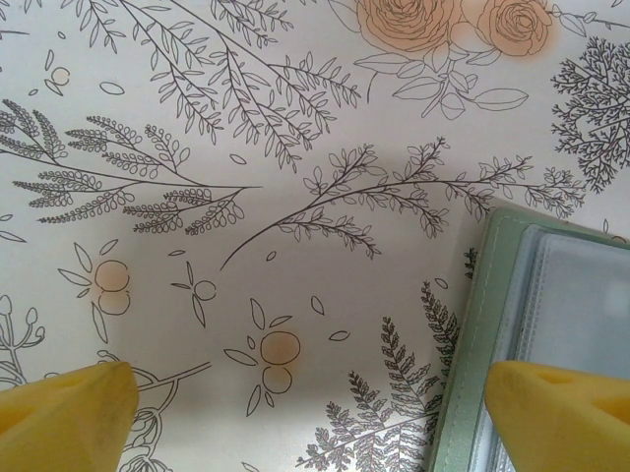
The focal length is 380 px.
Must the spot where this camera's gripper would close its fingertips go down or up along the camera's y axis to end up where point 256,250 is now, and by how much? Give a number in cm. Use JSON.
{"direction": "up", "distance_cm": 3.0}

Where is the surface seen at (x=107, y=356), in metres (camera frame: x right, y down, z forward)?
(-0.066, 0.038, 0.119)

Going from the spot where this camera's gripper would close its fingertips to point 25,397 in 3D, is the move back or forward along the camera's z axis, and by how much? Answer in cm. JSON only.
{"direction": "back", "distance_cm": 2.5}

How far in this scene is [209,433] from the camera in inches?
4.72

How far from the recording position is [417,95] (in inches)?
5.32

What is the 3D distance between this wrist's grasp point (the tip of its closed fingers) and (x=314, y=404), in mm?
36

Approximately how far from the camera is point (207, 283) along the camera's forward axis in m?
0.123

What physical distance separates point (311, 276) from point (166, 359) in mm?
53

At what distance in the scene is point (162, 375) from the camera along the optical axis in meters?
0.120

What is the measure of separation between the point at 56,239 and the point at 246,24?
0.095m

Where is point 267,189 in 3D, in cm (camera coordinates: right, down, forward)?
(-1.7, -1.6, 12.8)

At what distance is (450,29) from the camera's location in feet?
0.453

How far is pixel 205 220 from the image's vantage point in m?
0.125

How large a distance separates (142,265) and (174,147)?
0.132ft

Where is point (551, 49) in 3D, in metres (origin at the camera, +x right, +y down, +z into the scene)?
(0.087, -0.070, 0.141)

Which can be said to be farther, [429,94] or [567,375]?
[429,94]

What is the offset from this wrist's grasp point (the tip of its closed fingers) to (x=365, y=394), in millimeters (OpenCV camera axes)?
(14, 18, 32)

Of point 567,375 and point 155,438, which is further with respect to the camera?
point 155,438

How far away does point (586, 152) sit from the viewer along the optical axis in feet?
0.457

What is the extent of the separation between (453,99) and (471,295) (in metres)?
0.069

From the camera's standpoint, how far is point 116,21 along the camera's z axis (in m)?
0.127

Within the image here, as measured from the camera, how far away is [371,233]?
13.0cm

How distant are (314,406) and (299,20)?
0.131 metres

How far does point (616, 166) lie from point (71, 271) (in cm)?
19.3
